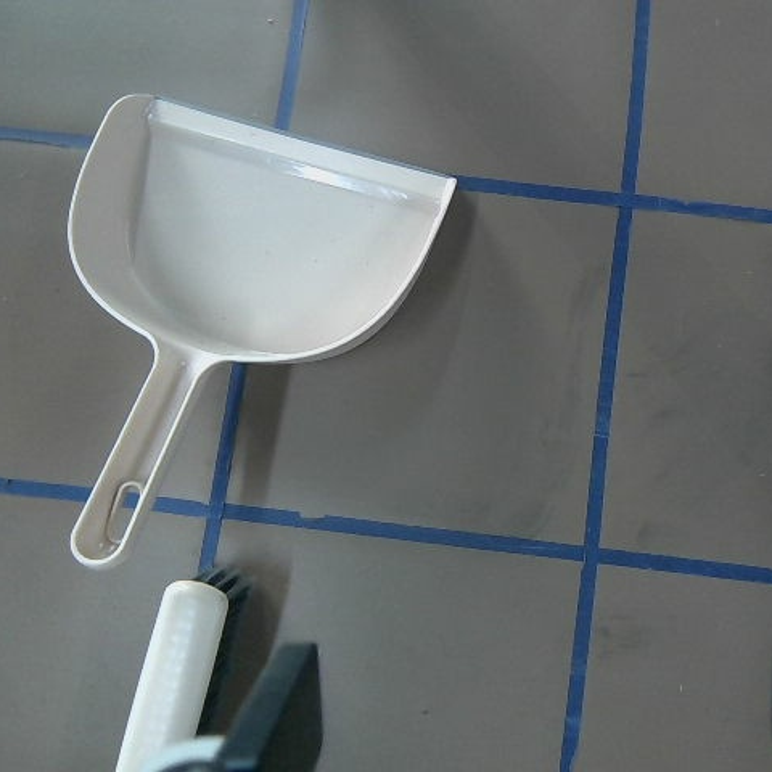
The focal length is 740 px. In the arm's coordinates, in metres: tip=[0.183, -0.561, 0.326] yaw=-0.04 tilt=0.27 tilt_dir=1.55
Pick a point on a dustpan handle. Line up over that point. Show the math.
Dustpan handle: pixel (135, 467)
Going straight down, the gripper lands at: (512, 565)
Error right in the image ≈ -0.227 m
Error up in the image ≈ 0.063 m
Image right, in the arm's axes = (cos(yaw), sin(yaw)) = (cos(-0.04), sin(-0.04)) = (0.999, -0.040)
Image up, in the arm's axes = (-sin(yaw), cos(yaw)) = (0.040, 0.999)
Move = error right × image right + error up × image up = -0.227 × (0.999, -0.040) + 0.063 × (0.040, 0.999) = (-0.224, 0.072) m
Goal = tip + move = (0.183, -0.561) + (-0.224, 0.072) = (-0.041, -0.489) m
Length of the move = √((-0.224)² + 0.072²) = 0.235 m
Already lined up (within 0.02 m)? 0.235 ≥ 0.02, so no
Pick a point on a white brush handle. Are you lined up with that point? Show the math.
White brush handle: pixel (192, 611)
Going straight down, the gripper lands at: (512, 565)
Error right in the image ≈ -0.183 m
Error up in the image ≈ -0.020 m
Image right, in the arm's axes = (cos(yaw), sin(yaw)) = (cos(-0.04), sin(-0.04)) = (0.999, -0.040)
Image up, in the arm's axes = (-sin(yaw), cos(yaw)) = (0.040, 0.999)
Move = error right × image right + error up × image up = -0.183 × (0.999, -0.040) + (-0.020) × (0.040, 0.999) = (-0.184, -0.013) m
Goal = tip + move = (0.183, -0.561) + (-0.184, -0.013) = (-0.001, -0.574) m
Length of the move = √((-0.184)² + (-0.013)²) = 0.184 m
Lined up (within 0.02 m)? 0.184 ≥ 0.02, so no
